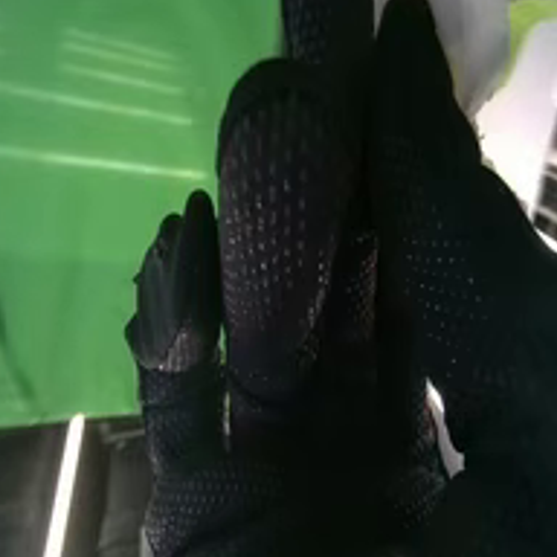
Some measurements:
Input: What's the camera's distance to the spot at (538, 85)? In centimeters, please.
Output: 243.8 centimeters.
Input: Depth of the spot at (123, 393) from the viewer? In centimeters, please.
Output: 133.4 centimeters.
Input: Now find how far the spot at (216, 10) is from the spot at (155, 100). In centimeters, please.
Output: 25.8 centimeters.
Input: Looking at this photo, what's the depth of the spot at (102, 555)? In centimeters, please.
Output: 239.8 centimeters.
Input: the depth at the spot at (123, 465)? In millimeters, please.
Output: 2717 millimeters.
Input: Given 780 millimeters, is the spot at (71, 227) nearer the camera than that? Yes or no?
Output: No.
